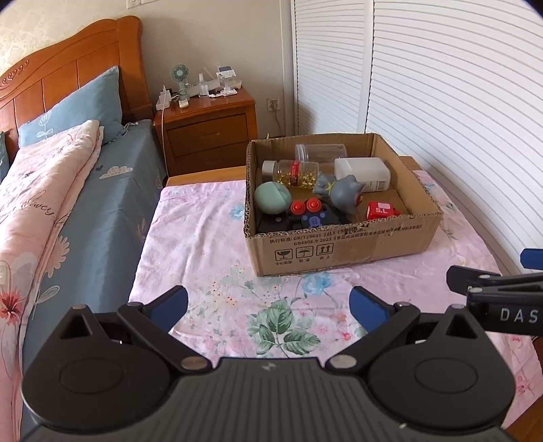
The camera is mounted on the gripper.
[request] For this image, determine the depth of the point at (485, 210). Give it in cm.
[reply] 40.3 centimeters
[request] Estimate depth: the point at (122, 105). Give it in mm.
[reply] 1002 millimeters
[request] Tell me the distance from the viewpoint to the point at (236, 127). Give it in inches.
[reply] 43.6 inches
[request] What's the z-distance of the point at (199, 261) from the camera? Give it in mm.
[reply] 343 millimeters
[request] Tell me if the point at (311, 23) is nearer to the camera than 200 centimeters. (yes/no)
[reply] yes
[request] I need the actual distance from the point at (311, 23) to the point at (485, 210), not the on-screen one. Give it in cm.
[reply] 109.2 centimeters
